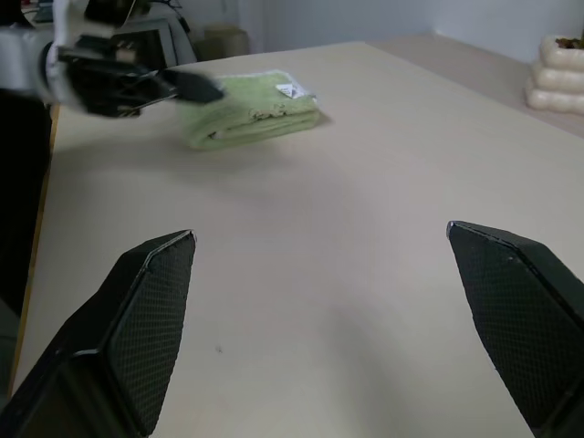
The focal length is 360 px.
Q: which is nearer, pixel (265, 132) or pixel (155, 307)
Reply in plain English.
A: When pixel (265, 132) and pixel (155, 307) are compared by distance to the camera, the closer is pixel (155, 307).
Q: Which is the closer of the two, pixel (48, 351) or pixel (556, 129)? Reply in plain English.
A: Looking at pixel (48, 351) and pixel (556, 129), what sits nearer the lens is pixel (48, 351).
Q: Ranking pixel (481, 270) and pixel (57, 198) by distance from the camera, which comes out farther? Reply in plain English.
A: Between pixel (481, 270) and pixel (57, 198), the one lying at greater depth is pixel (57, 198).
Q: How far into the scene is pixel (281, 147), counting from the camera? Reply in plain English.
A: The camera sees pixel (281, 147) at a depth of 42.2 cm.
